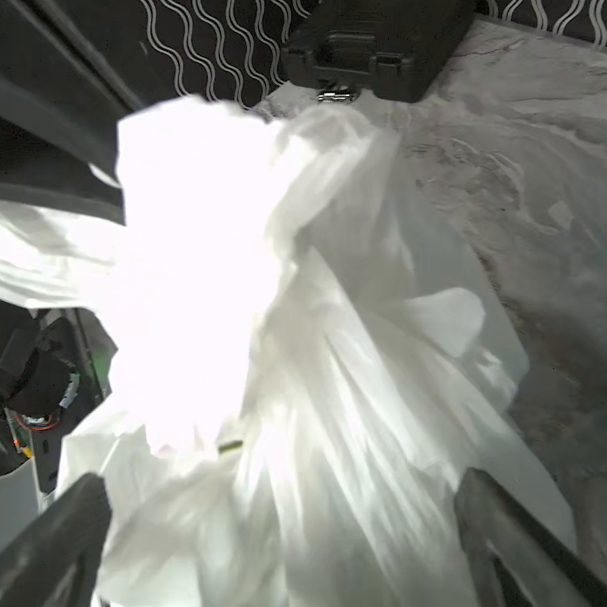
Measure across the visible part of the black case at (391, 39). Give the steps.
Real size ≈ 25.9 cm
Edges: (288, 39), (463, 39)
Size in the image = 463 − 288 = 175 px
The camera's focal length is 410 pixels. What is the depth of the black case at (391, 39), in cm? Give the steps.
Distance from the camera = focal length × real size / size in the image = 410 × 25.9 / 175 = 60.7 cm
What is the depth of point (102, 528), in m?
0.092
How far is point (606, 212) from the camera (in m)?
0.393
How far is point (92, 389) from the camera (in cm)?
46.5
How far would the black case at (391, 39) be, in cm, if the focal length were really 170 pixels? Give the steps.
Distance from the camera = focal length × real size / size in the image = 170 × 25.9 / 175 = 25.2 cm
